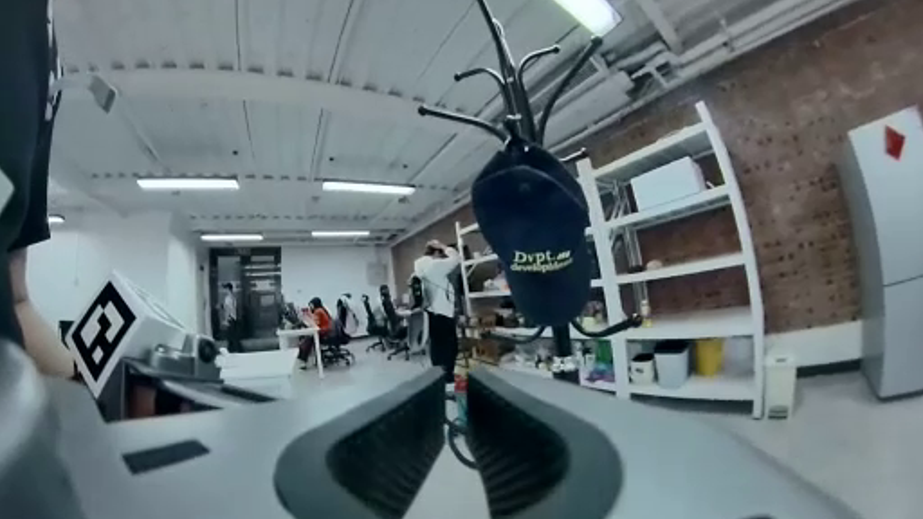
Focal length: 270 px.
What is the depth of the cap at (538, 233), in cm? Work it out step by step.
Actual size ≈ 13.5 cm
Opposite edges: (497, 253), (587, 211)
Apparent size = sqrt((587 - 497)^2 + (253 - 211)^2) = 99 px
Distance from the camera = focal length * actual size / apparent size = 270 * 13.5 / 99 = 36.8 cm
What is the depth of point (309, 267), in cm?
514.7
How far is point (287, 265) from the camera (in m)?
4.944
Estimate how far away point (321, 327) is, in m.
4.195
